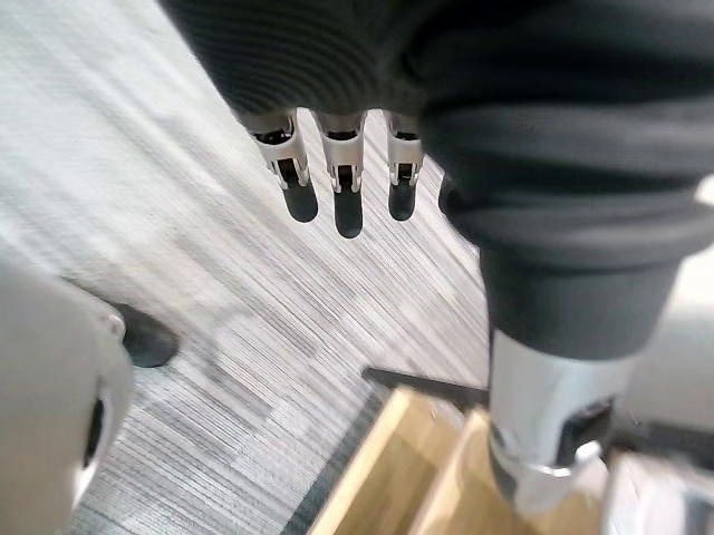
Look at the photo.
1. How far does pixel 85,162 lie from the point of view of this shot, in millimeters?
Around 486 mm
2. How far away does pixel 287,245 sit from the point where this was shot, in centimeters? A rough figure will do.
Around 62 cm
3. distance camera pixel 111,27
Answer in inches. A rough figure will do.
Around 21 in
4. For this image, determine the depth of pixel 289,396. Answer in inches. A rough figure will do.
Around 23 in
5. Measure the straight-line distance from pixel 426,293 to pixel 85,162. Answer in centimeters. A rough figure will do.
Around 66 cm
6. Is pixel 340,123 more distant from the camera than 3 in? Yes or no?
Yes
